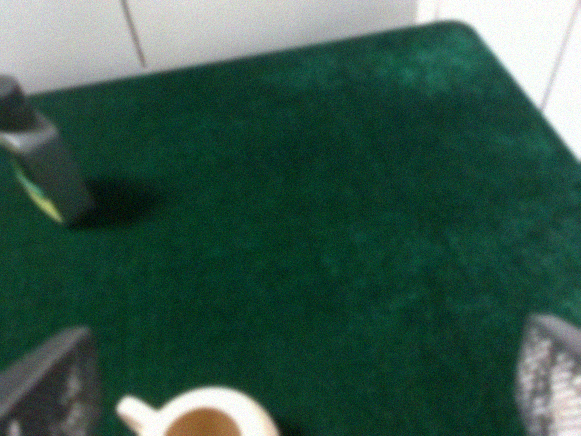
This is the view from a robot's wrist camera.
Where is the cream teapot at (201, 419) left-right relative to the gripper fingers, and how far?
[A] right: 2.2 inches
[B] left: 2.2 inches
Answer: B
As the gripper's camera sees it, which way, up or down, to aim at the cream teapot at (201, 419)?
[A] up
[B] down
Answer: B
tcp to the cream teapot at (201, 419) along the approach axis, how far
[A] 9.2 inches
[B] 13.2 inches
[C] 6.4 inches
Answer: C
